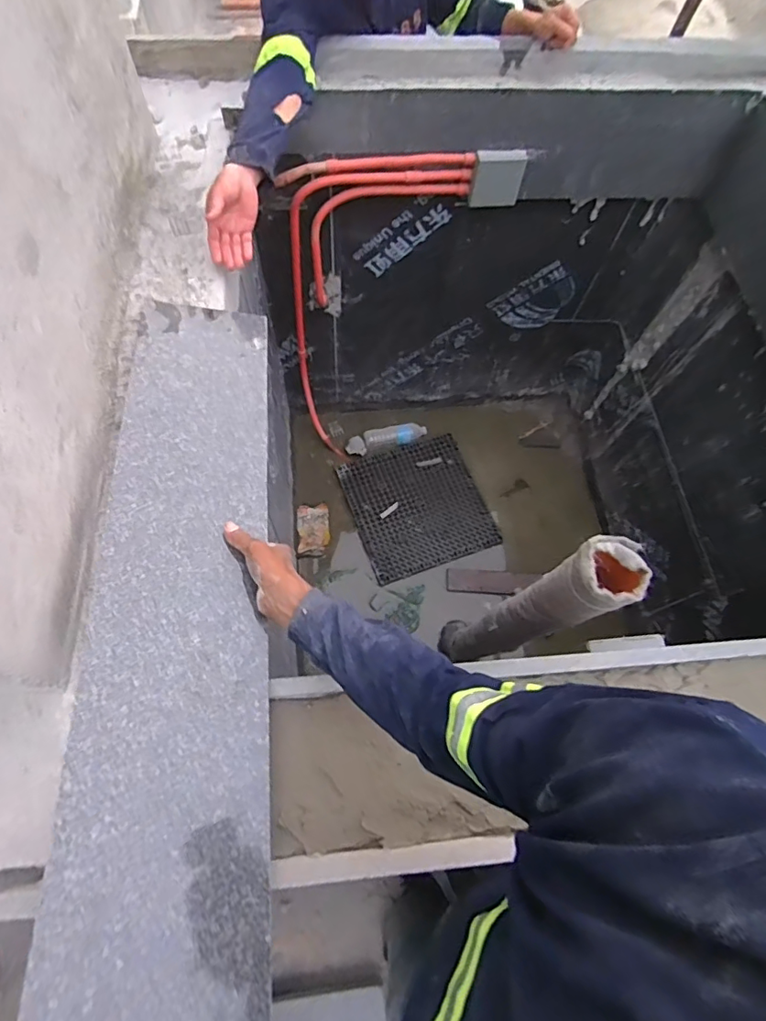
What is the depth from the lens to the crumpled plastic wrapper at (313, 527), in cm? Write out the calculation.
Edges: (311, 506), (313, 557)
Actual size across the line of sight ≈ 19.0 cm
Size in the image = √((313 - 311)² + (557 - 506)²) = 51 px
Focal length ≈ 520 px
Depth = focal length × actual size / size in the image = 520 × 19.0 / 51 = 193.7 cm
